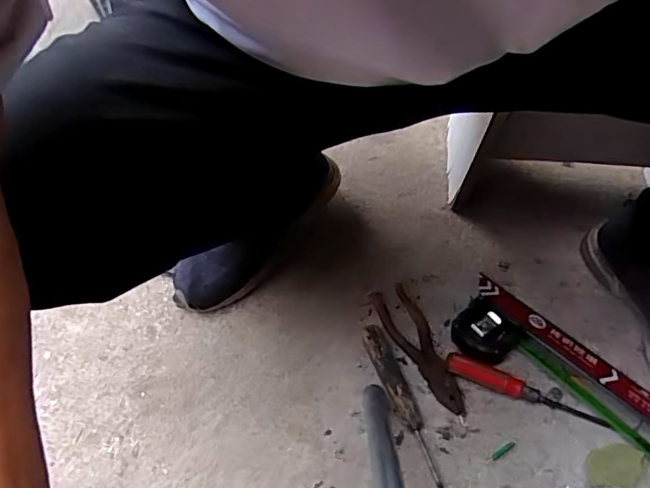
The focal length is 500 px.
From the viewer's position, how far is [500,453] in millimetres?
553

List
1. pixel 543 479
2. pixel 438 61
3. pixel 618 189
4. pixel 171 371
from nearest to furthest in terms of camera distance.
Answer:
pixel 438 61 → pixel 543 479 → pixel 171 371 → pixel 618 189

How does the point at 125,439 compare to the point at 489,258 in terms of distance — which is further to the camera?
the point at 489,258

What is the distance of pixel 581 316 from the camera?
2.128 ft

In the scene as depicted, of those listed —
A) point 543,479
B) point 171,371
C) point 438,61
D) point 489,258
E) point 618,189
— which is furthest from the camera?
point 618,189

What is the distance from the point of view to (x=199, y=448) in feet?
1.849

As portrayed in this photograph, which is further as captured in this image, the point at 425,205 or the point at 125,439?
the point at 425,205

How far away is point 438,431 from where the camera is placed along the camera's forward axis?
56.6cm

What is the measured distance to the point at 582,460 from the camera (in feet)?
1.795

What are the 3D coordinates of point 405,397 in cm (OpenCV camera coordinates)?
(9.1, 17.3, 56.7)

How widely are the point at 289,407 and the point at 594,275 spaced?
17.31 inches

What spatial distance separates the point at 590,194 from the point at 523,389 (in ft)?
1.150

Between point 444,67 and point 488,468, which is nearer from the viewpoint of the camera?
point 444,67

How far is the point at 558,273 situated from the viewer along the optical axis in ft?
2.227

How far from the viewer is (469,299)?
0.662 meters

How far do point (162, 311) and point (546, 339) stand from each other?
485mm

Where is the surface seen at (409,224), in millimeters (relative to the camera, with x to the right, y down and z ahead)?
(124, -28, 736)

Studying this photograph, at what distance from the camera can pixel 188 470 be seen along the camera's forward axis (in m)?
0.550

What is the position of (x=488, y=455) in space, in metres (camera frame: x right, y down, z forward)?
(0.179, 0.231, 0.550)

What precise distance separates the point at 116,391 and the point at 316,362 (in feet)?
0.788

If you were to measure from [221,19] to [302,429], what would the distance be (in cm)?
43.0

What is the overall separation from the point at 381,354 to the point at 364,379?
3.9 centimetres

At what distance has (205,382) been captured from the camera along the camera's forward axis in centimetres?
60.5
